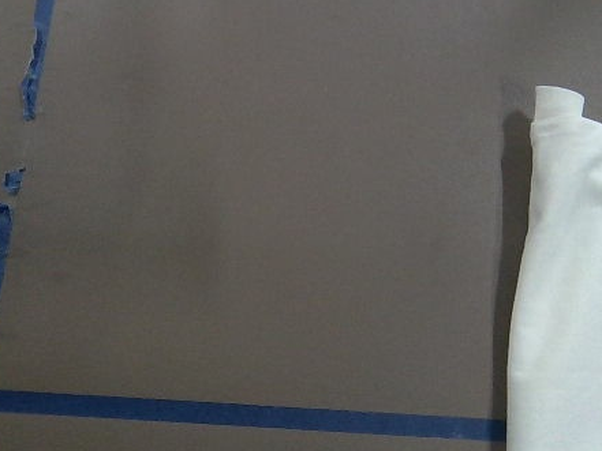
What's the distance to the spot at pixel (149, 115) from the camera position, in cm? 34.0 cm
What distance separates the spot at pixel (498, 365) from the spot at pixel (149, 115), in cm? 22.2 cm
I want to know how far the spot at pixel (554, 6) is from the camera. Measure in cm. 37.1 cm
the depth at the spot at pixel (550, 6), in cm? 37.1 cm
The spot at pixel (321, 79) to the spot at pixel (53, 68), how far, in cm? 14.8 cm
